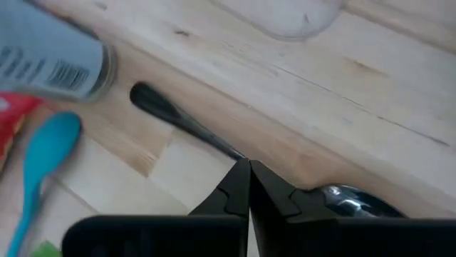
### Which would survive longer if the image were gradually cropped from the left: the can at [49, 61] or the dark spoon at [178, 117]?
The dark spoon

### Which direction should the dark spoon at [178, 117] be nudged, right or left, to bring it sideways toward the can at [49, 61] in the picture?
Left

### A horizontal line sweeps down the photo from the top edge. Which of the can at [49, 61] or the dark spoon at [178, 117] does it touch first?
The can

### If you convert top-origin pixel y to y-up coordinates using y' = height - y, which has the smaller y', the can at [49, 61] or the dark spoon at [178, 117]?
The dark spoon

